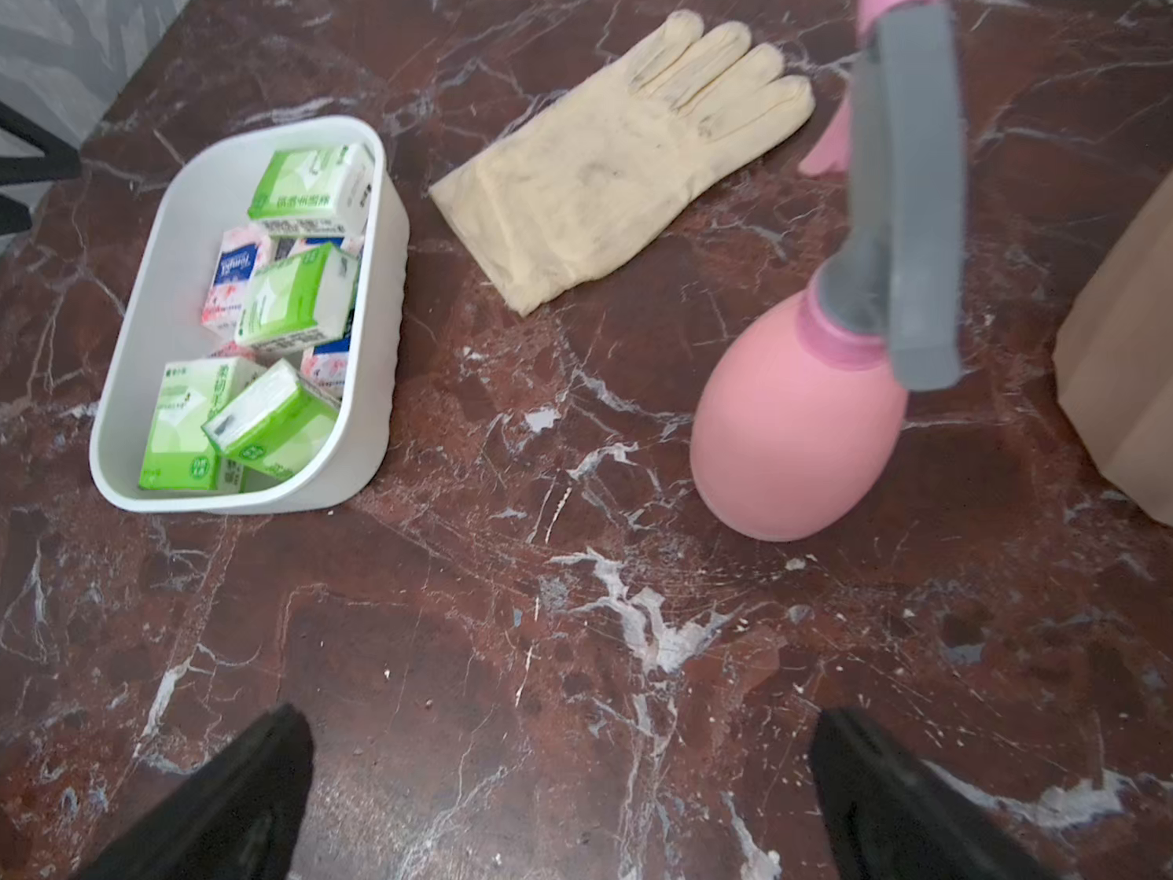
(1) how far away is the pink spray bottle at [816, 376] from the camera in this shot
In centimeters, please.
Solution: 16.7 cm
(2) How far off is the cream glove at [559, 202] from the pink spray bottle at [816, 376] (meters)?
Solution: 0.248 m
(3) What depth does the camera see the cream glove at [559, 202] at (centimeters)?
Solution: 36.3 cm
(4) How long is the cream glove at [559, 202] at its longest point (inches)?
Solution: 9.8 in
